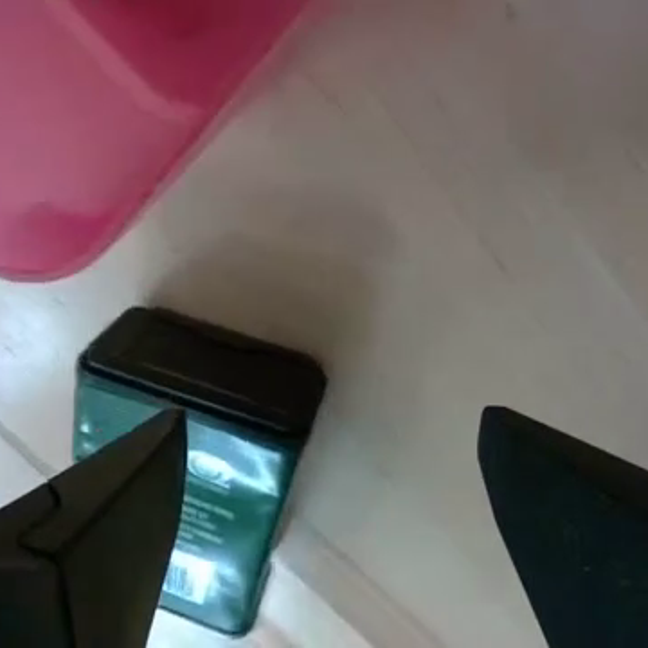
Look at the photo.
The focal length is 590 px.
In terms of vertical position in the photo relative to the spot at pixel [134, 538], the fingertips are further up.
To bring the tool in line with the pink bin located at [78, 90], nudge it left.
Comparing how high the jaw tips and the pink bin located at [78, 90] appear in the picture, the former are lower.
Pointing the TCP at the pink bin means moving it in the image up.
